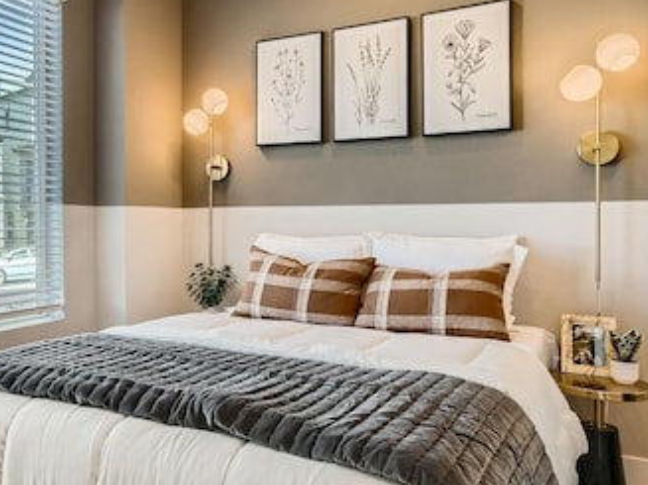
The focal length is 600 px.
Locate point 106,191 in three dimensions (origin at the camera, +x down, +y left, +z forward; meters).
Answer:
(-0.29, 1.23, 3.25)

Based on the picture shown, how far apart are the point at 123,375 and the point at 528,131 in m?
2.19

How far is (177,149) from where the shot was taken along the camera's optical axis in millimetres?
3658

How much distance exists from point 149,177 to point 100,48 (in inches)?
30.9

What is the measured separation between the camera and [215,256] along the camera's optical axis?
363cm

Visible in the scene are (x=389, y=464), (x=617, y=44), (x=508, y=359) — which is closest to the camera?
(x=389, y=464)

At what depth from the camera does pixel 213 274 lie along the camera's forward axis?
11.2ft

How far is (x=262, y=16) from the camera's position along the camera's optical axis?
3.46m

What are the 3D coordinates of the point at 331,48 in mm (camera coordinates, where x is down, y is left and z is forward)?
(-1069, -29, 3315)

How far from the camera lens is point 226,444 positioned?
4.43ft

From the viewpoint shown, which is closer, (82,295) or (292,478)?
(292,478)

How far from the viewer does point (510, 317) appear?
2722 mm

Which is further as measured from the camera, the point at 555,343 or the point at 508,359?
the point at 555,343

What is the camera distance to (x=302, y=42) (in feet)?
11.0

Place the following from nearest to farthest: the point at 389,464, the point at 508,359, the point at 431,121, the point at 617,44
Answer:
the point at 389,464
the point at 508,359
the point at 617,44
the point at 431,121

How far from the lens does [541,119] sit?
9.67ft

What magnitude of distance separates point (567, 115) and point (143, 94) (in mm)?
2178

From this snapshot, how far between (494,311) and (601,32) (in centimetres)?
136

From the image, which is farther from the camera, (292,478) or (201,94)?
(201,94)

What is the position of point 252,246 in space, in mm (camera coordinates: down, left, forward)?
(19, 410, 3345)

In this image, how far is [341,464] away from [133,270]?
91.5 inches

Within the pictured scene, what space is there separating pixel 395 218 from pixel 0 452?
2.20 metres

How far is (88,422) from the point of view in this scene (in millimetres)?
1461
